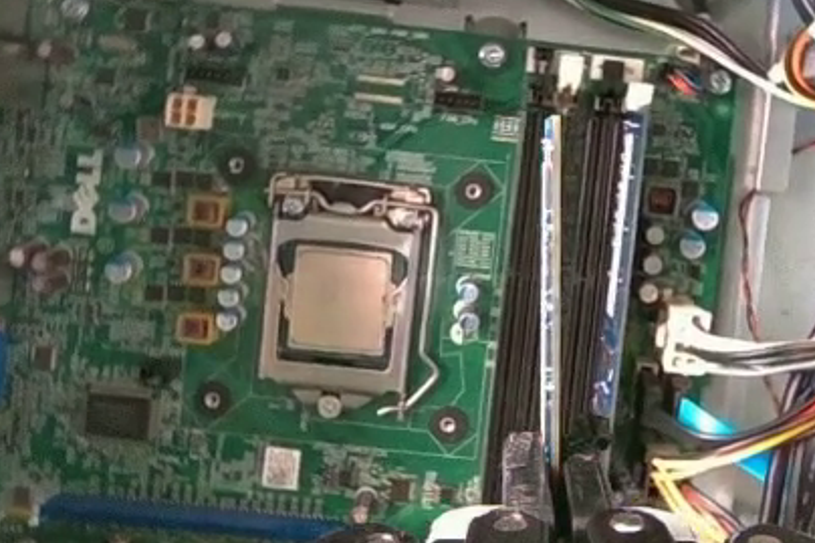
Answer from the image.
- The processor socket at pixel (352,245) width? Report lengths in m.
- about 0.050 m
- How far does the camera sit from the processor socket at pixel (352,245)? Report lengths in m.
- about 0.250 m
